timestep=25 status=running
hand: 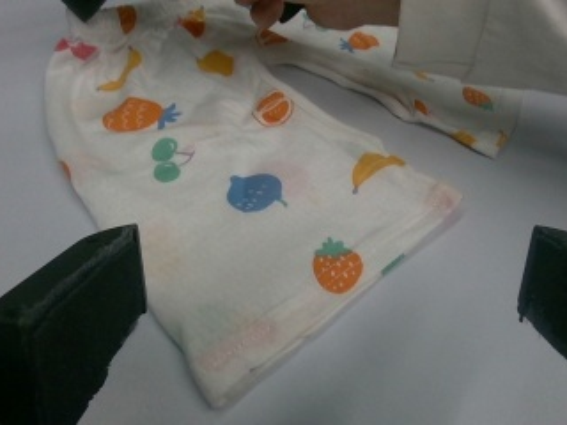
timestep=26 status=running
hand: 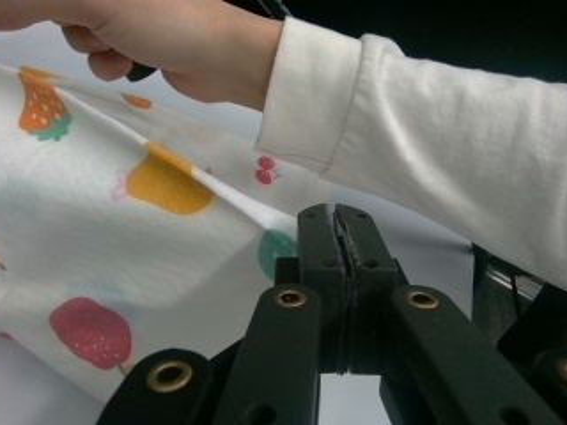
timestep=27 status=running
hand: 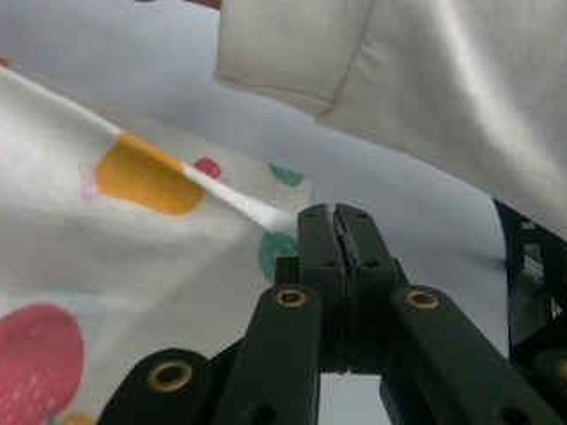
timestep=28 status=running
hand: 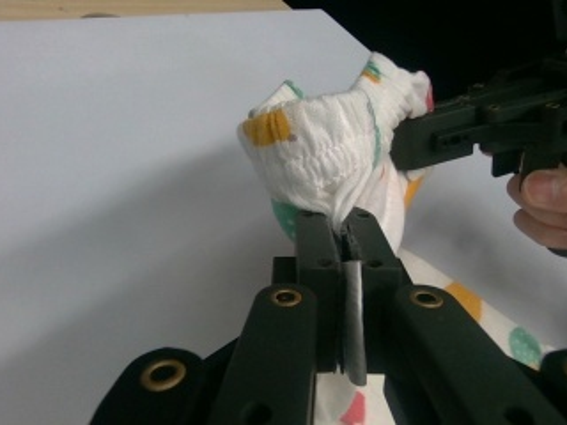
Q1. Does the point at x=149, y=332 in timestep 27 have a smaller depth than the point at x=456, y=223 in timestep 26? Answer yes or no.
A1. Yes

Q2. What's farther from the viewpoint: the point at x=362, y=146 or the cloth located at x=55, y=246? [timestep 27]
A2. The point at x=362, y=146

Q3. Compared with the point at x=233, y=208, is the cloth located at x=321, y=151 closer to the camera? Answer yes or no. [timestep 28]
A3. Yes

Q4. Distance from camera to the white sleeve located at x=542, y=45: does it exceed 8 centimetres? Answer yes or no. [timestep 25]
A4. Yes

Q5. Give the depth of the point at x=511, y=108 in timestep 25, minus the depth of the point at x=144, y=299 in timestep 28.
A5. 12.0 centimetres

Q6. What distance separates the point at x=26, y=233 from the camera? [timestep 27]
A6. About 14.9 centimetres

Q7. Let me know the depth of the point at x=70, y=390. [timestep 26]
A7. About 16.9 centimetres

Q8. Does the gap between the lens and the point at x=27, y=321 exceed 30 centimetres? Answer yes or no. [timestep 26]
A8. No

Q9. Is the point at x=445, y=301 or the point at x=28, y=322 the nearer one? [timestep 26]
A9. The point at x=445, y=301

